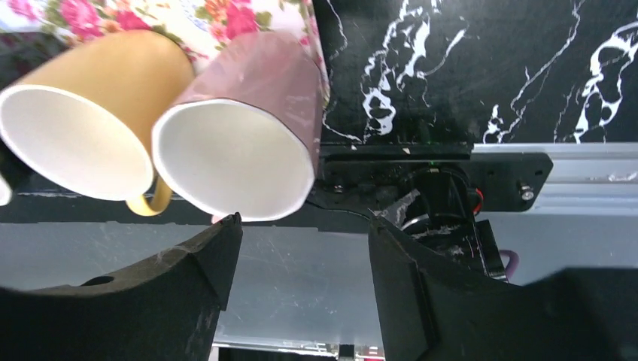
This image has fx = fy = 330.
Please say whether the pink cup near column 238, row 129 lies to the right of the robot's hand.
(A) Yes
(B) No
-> (B) No
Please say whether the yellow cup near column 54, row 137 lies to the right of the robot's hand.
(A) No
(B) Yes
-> (A) No
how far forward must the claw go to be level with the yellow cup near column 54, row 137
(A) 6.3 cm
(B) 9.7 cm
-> (A) 6.3 cm
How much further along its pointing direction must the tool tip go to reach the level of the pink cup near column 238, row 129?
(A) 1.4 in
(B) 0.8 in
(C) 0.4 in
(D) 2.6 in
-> (D) 2.6 in
